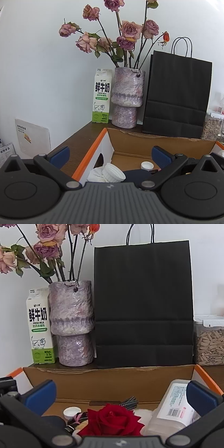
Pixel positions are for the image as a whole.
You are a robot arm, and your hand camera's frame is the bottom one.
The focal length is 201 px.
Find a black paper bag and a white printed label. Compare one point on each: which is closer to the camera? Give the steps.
Black paper bag: pixel (143, 304), depth ≈ 50.2 cm
White printed label: pixel (171, 409), depth ≈ 19.6 cm
Compare the depths: 19.6 < 50.2
Closer to the camera: white printed label
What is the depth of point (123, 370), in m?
0.34
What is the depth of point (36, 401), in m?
0.10
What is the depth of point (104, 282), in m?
0.51
